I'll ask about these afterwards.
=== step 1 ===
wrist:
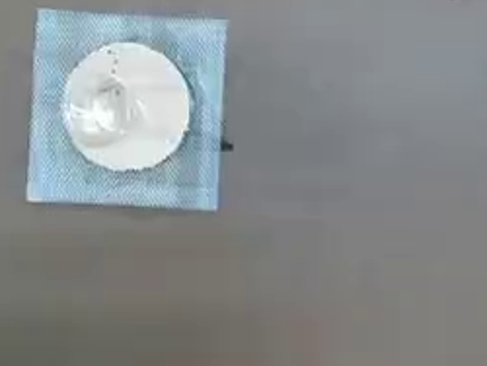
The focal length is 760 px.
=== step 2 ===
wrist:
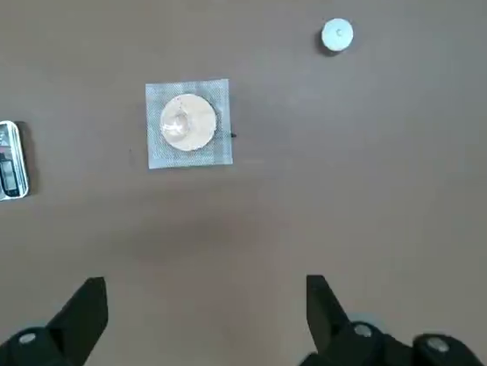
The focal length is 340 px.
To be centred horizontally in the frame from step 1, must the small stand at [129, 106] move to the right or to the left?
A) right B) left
A) right
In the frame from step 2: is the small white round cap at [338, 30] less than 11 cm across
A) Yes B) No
A) Yes
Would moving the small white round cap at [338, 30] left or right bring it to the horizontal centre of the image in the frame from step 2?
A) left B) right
A) left
